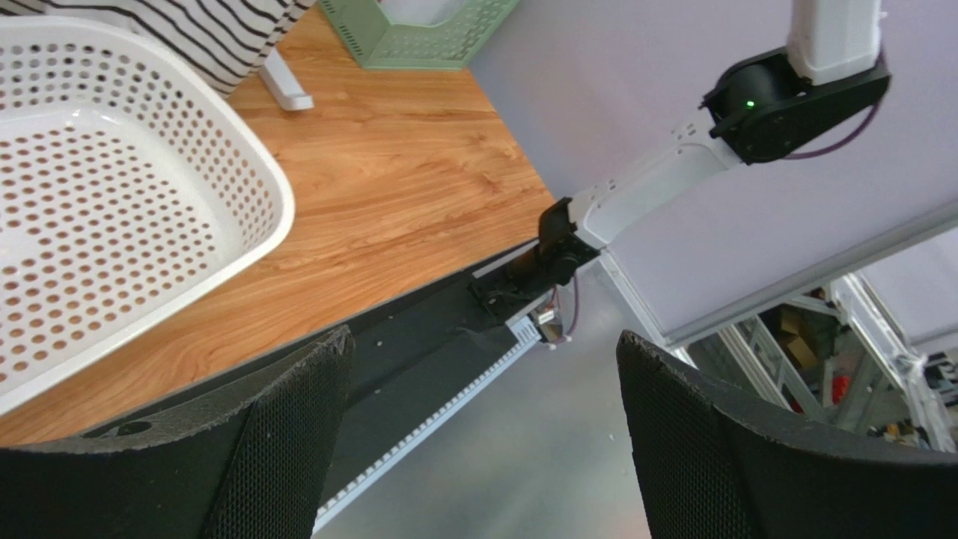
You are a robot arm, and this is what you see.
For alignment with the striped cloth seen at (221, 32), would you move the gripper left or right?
left

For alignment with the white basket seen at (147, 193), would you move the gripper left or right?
left

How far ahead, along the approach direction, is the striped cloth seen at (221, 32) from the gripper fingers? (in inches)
14.3 inches

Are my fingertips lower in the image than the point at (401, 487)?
no

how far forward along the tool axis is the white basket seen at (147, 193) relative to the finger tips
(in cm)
25.1 centimetres

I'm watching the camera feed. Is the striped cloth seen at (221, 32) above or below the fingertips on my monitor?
above

